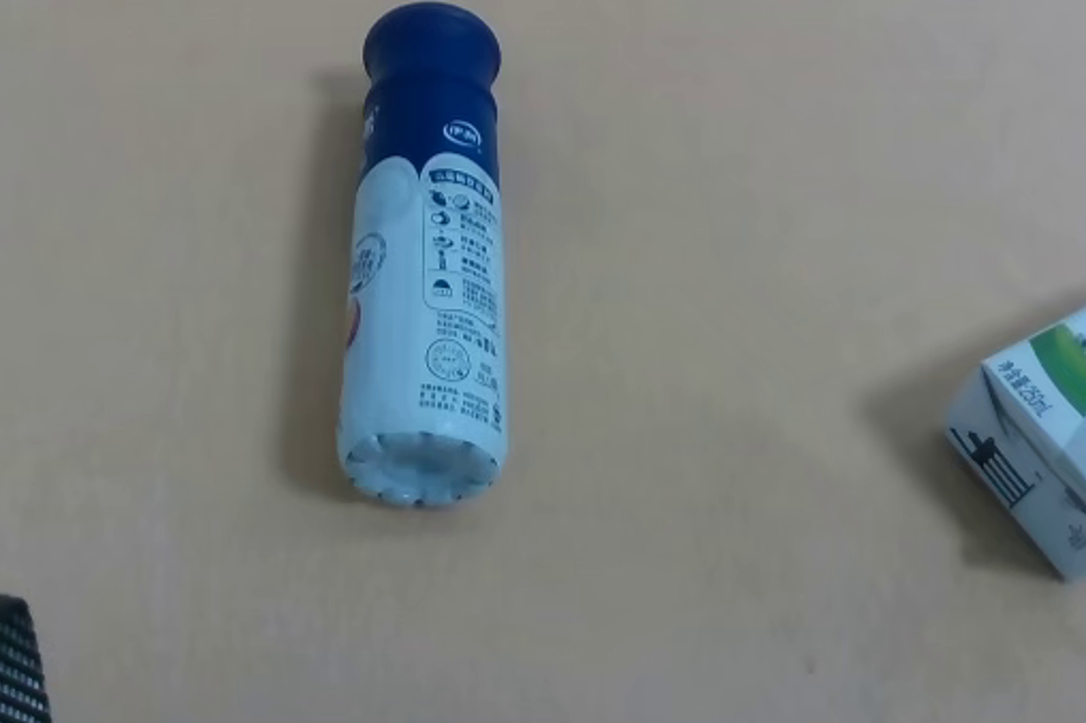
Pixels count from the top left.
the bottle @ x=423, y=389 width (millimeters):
46
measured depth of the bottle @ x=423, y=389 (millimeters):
360
